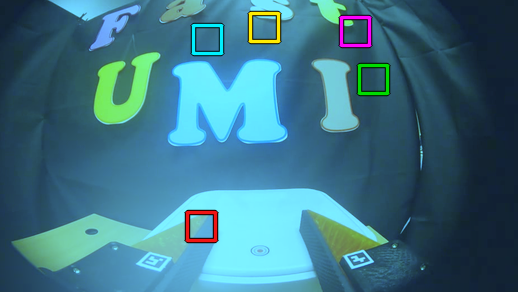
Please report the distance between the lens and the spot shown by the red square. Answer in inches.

5in

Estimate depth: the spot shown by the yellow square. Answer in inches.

20in

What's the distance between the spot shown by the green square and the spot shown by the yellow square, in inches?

19in

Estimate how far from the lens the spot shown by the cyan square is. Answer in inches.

20in

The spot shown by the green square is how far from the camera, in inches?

21in

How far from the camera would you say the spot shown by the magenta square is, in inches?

21in

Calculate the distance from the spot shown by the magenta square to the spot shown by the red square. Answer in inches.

36in

